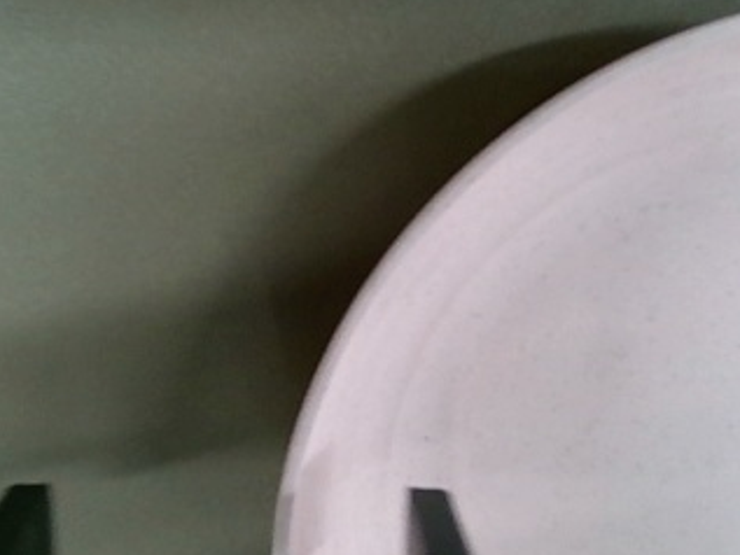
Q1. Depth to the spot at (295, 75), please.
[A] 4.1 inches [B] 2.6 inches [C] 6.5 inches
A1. [C] 6.5 inches

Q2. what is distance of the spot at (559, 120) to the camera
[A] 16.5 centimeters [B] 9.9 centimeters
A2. [A] 16.5 centimeters

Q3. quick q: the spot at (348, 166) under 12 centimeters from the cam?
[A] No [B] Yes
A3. [A] No

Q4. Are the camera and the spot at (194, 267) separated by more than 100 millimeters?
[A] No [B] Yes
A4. [B] Yes

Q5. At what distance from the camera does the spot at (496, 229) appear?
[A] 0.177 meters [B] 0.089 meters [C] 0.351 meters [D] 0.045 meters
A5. [A] 0.177 meters

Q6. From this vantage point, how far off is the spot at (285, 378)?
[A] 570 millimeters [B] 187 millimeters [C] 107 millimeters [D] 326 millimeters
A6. [B] 187 millimeters

